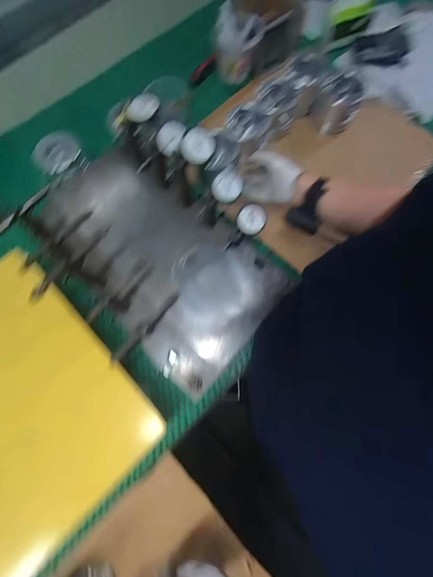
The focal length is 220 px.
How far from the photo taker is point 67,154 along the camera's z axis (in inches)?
23.03

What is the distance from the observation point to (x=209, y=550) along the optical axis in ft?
1.529

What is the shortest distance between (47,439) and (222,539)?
0.500 m

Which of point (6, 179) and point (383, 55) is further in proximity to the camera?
point (383, 55)

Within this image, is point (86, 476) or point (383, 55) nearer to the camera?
point (86, 476)

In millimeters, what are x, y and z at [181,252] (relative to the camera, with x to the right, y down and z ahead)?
(-67, -68, 428)

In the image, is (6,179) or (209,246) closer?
(209,246)

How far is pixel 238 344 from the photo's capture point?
42.4cm

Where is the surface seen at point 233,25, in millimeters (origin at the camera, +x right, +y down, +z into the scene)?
(49, -748, 638)

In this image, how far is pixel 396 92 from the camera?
0.747 m

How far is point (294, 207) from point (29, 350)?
81.1 cm

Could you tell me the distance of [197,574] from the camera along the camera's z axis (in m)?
0.344

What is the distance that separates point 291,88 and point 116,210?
0.658m

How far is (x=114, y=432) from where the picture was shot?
26.25 inches

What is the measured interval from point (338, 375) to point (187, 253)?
396 millimetres

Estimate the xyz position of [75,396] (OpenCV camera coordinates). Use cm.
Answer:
(-42.3, 32.3, 67.3)

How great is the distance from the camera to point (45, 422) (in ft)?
2.017

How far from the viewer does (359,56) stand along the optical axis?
2.717ft

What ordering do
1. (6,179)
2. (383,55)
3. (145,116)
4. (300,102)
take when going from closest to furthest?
(145,116), (6,179), (300,102), (383,55)

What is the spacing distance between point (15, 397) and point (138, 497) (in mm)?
425

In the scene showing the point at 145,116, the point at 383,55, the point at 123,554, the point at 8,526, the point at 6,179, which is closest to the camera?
the point at 145,116

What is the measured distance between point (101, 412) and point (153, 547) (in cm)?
34.9

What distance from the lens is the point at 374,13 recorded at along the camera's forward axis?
846 millimetres
